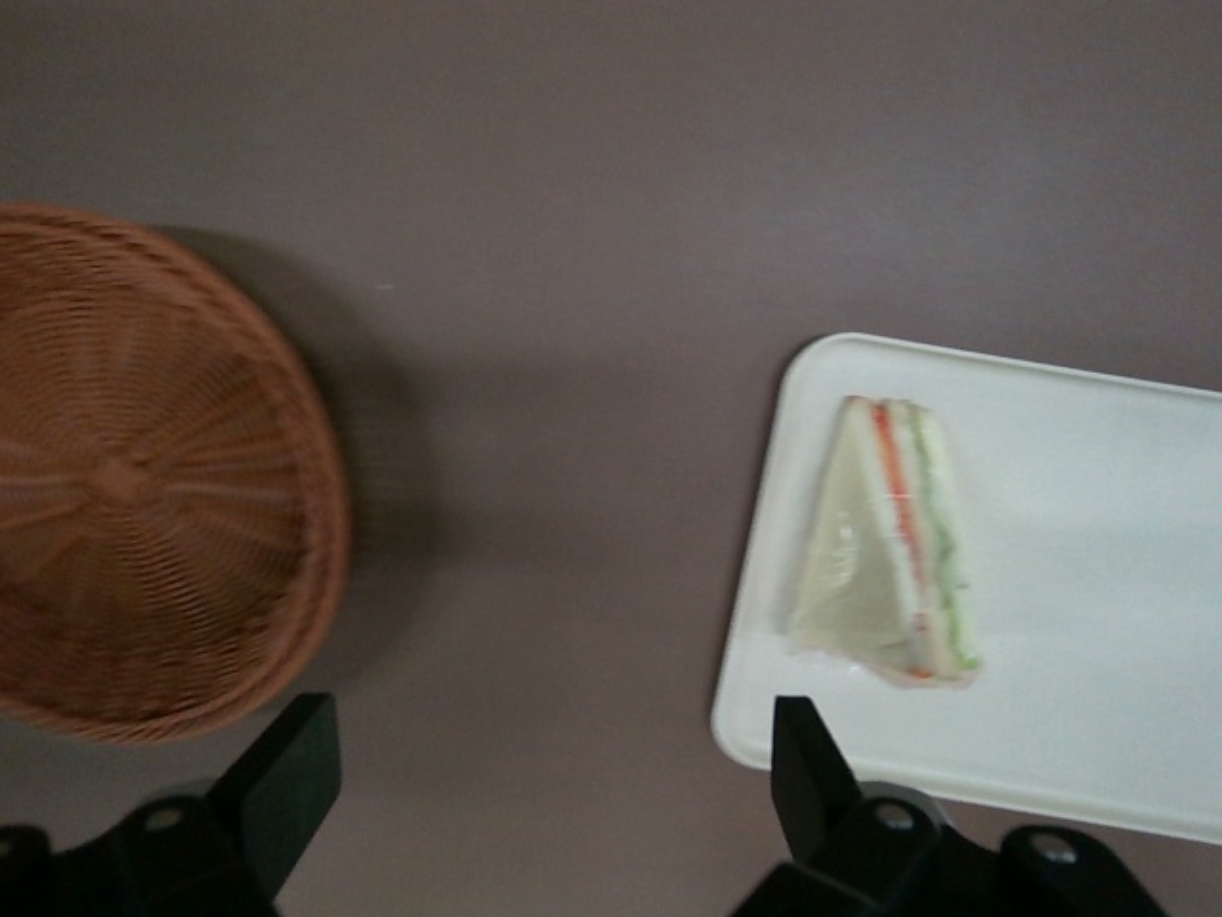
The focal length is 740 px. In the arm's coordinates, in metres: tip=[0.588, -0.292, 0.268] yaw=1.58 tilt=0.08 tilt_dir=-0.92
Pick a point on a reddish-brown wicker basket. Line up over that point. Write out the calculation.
Reddish-brown wicker basket: at (134, 480)
Where the gripper would land: (622, 460)
Error right in the image ~ -0.280 m
Error up in the image ~ -0.007 m
Image right, in the arm's axes = (cos(yaw), sin(yaw)) = (cos(1.58), sin(1.58)) = (-0.009, 1.000)
Image up, in the arm's axes = (-sin(yaw), cos(yaw)) = (-1.000, -0.009)
Move = error right * image right + error up * image up = -0.280 * (-0.009, 1.000) + (-0.007) * (-1.000, -0.009) = (0.010, -0.280) m
New position = tip + move = (0.588, -0.292) + (0.010, -0.280) = (0.598, -0.572) m
Distance to move = sqrt(0.010**2 + (-0.280)**2) = 0.280 m
Lined up already (within 0.02 m)? 0.280 >= 0.02, so no
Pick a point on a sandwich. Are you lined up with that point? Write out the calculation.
Sandwich: at (894, 545)
Where the gripper would land: (622, 460)
Error right in the image ~ 0.133 m
Error up in the image ~ -0.027 m
Image right, in the arm's axes = (cos(yaw), sin(yaw)) = (cos(1.58), sin(1.58)) = (-0.009, 1.000)
Image up, in the arm's axes = (-sin(yaw), cos(yaw)) = (-1.000, -0.009)
Move = error right * image right + error up * image up = 0.133 * (-0.009, 1.000) + (-0.027) * (-1.000, -0.009) = (0.026, 0.133) m
New position = tip + move = (0.588, -0.292) + (0.026, 0.133) = (0.614, -0.159) m
Distance to move = sqrt(0.026**2 + 0.133**2) = 0.136 m
Lined up (within 0.02 m)? 0.136 >= 0.02, so no
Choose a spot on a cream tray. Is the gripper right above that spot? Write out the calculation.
Cream tray: at (1108, 631)
Where the gripper would land: (622, 460)
Error right in the image ~ 0.282 m
Error up in the image ~ -0.104 m
Image right, in the arm's axes = (cos(yaw), sin(yaw)) = (cos(1.58), sin(1.58)) = (-0.009, 1.000)
Image up, in the arm's axes = (-sin(yaw), cos(yaw)) = (-1.000, -0.009)
Move = error right * image right + error up * image up = 0.282 * (-0.009, 1.000) + (-0.104) * (-1.000, -0.009) = (0.101, 0.283) m
New position = tip + move = (0.588, -0.292) + (0.101, 0.283) = (0.689, -0.009) m
Distance to move = sqrt(0.101**2 + 0.283**2) = 0.300 m
Lined up (within 0.02 m)? 0.300 >= 0.02, so no
